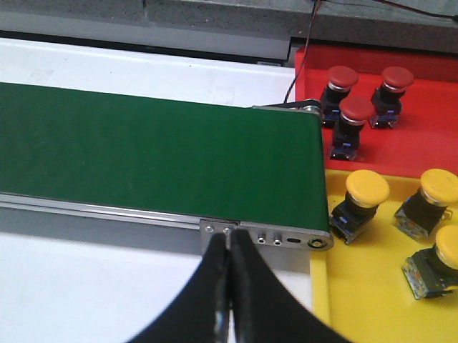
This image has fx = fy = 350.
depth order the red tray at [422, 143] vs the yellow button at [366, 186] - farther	red tray
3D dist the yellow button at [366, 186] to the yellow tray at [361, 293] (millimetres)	101
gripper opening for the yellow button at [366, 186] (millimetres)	36
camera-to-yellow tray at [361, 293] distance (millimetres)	329
